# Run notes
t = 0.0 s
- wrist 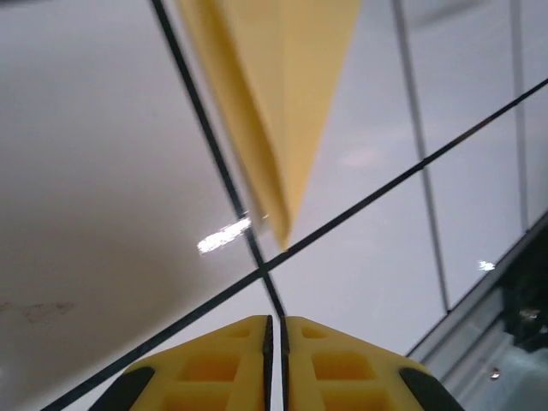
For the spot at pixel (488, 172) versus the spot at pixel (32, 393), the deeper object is the spot at pixel (488, 172).
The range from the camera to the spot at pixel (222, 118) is 11.0 centimetres.
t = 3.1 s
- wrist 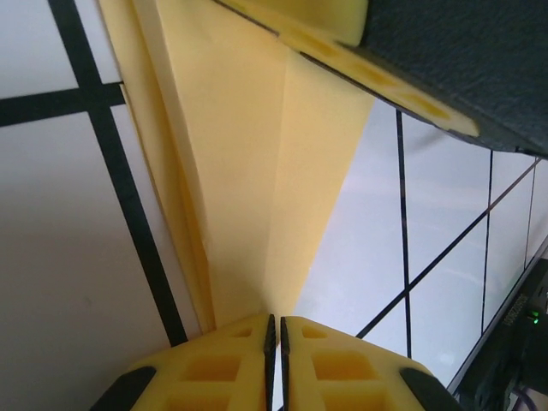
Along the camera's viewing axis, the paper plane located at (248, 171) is 8.2 centimetres out.
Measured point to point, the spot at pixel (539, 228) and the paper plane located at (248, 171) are 34.6 centimetres apart.
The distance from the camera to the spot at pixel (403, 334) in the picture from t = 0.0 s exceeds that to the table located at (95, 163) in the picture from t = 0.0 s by 9.1 centimetres.
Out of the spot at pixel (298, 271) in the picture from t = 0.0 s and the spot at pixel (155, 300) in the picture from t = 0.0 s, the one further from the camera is the spot at pixel (298, 271) in the picture from t = 0.0 s.
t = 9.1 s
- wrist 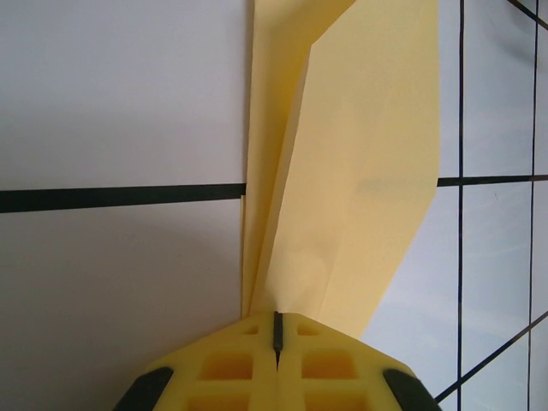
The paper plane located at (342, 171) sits 10.1 centimetres from the camera.
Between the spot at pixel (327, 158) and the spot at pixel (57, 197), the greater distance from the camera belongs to the spot at pixel (327, 158).
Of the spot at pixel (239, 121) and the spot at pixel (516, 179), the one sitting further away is the spot at pixel (516, 179).
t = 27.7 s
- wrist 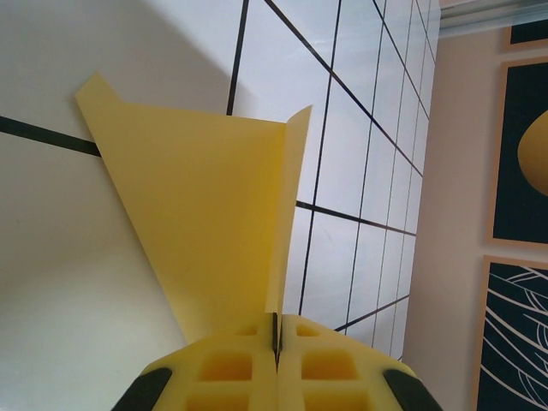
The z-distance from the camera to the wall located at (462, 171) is 60.2 centimetres.
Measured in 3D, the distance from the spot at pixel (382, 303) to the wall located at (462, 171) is 32.7 centimetres.
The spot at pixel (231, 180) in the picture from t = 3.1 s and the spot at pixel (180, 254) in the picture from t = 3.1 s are 2.1 centimetres apart.
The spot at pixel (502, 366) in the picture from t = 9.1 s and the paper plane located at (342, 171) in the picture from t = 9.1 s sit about 18.5 centimetres from each other.
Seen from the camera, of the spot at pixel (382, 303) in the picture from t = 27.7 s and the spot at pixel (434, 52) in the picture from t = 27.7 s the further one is the spot at pixel (434, 52) in the picture from t = 27.7 s.
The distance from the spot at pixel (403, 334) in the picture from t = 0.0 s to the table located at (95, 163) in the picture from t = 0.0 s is 17.1 centimetres.
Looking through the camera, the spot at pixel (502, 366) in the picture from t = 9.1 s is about 19.9 centimetres away.
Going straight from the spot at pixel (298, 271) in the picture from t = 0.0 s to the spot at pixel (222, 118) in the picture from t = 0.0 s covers 6.7 centimetres.
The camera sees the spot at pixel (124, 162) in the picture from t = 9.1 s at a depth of 7.2 centimetres.
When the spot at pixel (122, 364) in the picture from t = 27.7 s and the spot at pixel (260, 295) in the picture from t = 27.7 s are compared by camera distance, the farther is the spot at pixel (260, 295) in the picture from t = 27.7 s.
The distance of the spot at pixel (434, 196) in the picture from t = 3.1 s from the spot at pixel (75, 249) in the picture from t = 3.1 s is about 14.4 centimetres.
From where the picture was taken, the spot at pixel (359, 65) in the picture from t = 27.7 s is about 29.0 centimetres away.
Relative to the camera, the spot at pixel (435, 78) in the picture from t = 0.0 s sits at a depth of 16.4 centimetres.
